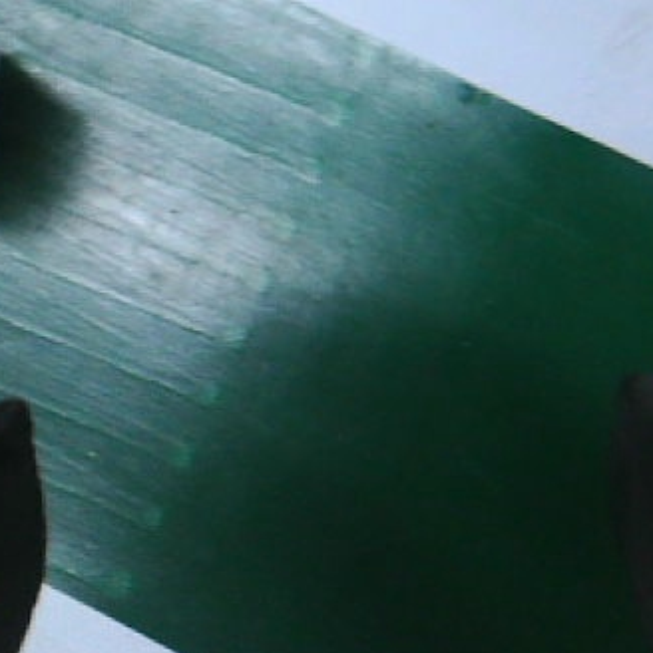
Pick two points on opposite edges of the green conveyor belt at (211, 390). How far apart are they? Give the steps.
Real size ≈ 14.3 cm
Endpoints: (108, 612), (373, 42)
Size in pixels = √((373 − 108)² + (612 − 42)²) = 629 px
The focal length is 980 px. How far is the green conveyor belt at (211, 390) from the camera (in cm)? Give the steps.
Depth = focal length × real size / size in pixels = 980 × 14.3 / 629 = 22.3 cm
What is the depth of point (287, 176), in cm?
23.1
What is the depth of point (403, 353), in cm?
22.6
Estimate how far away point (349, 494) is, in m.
0.222
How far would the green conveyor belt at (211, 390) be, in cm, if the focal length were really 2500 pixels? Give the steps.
Depth = focal length × real size / size in pixels = 2500 × 14.3 / 629 = 56.8 cm
